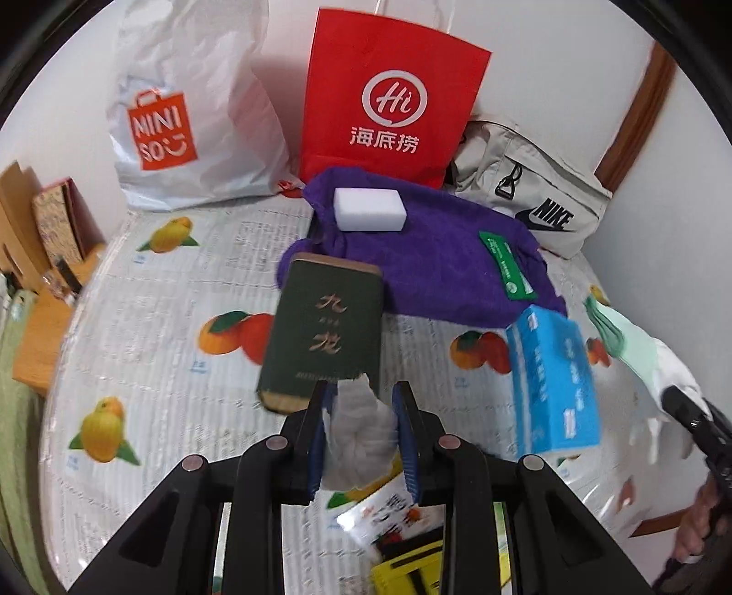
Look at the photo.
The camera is 229 mm above the table.
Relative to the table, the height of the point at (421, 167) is 59 mm.
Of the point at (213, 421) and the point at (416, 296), the point at (416, 296) is higher.
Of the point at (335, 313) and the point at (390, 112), the point at (335, 313) is lower.
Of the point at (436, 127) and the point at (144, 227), the point at (144, 227) is lower.
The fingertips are 103 mm off the table.
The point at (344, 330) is 63 mm above the table.
